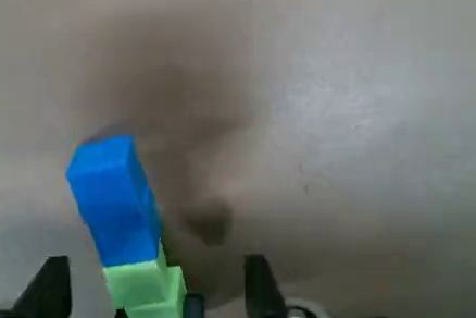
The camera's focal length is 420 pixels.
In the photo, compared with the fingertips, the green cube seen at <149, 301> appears lower.
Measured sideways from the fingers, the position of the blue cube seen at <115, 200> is 1.1 cm to the left.
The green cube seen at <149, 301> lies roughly 2.1 cm from the fingertips.
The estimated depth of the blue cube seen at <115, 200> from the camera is 12.1 cm.
